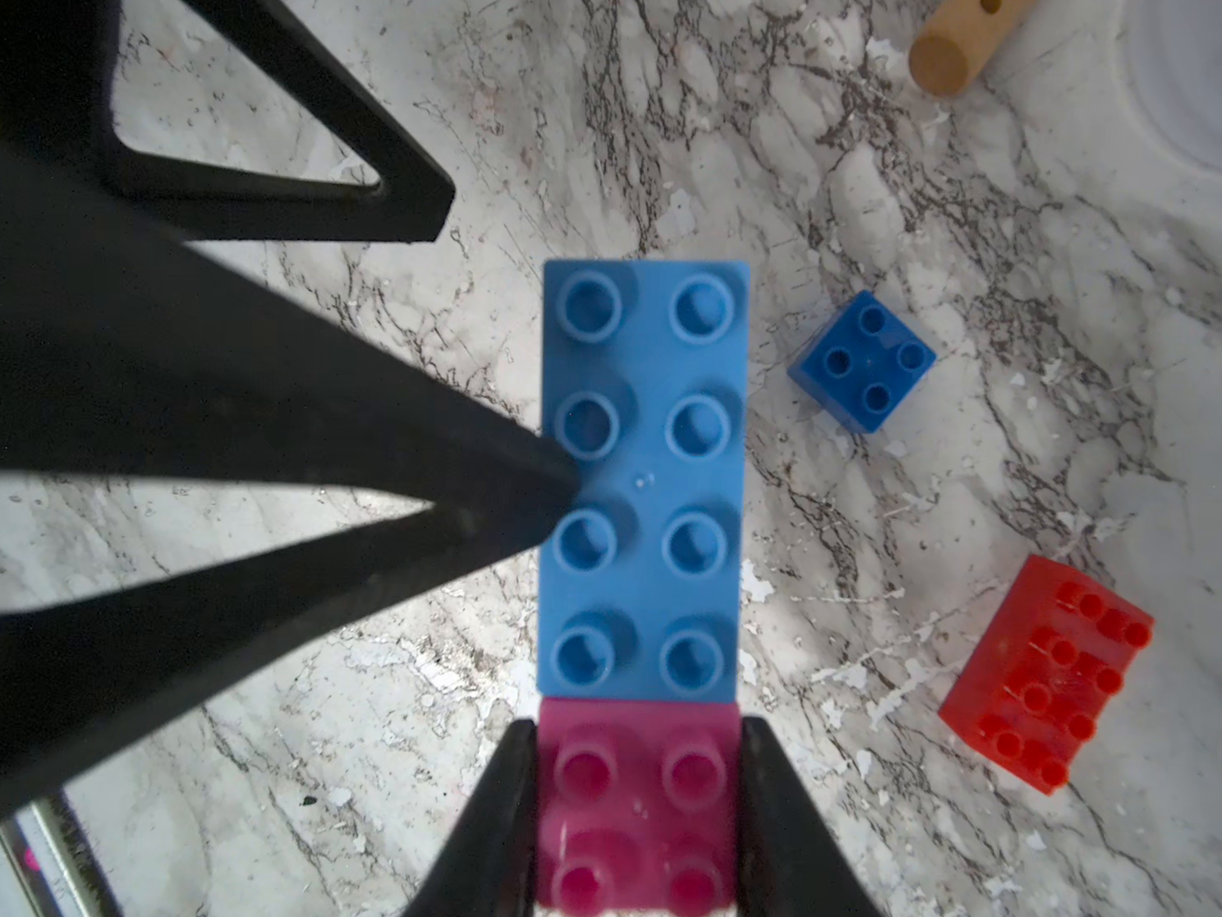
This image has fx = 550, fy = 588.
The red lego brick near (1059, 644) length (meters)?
0.061 meters
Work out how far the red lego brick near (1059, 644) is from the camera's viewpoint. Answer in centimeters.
17.5 centimeters
